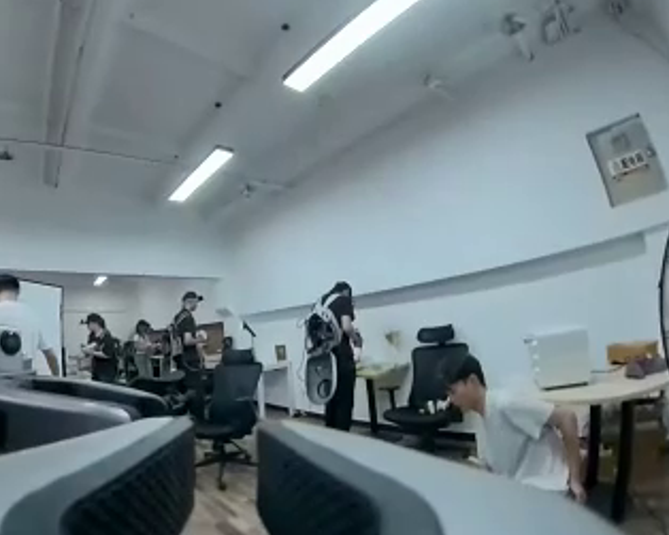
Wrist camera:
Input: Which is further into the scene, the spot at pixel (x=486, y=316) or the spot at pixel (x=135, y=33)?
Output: the spot at pixel (x=486, y=316)
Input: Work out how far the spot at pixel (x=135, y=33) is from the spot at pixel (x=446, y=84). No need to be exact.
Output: 2.8 m
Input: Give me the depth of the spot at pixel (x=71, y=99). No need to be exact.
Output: 2.1 m
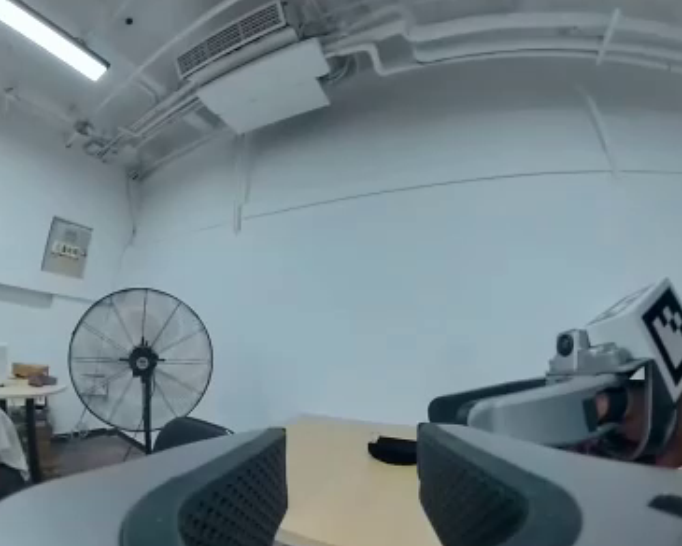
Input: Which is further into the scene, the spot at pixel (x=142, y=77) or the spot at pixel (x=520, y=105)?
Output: the spot at pixel (x=142, y=77)
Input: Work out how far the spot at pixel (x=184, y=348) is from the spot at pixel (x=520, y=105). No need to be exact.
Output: 2.7 m
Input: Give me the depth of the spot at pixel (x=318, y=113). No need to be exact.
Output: 2.3 m
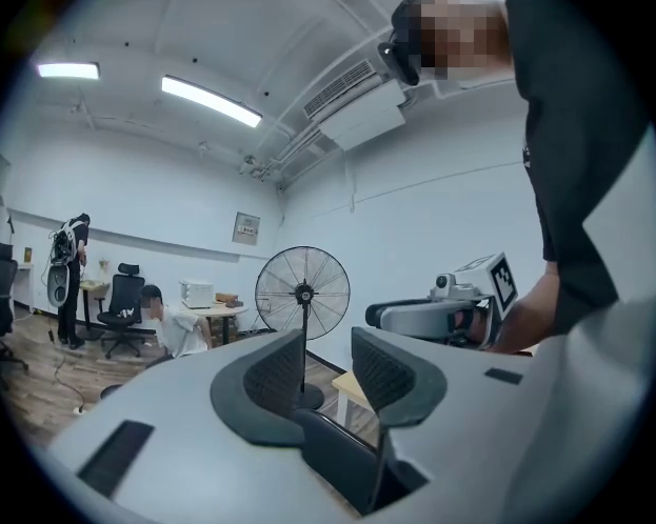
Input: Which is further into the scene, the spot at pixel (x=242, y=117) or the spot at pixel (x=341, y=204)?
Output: the spot at pixel (x=341, y=204)
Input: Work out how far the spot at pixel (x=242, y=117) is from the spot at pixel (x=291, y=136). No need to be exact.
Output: 0.9 m
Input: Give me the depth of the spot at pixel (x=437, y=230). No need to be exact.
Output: 1.3 m
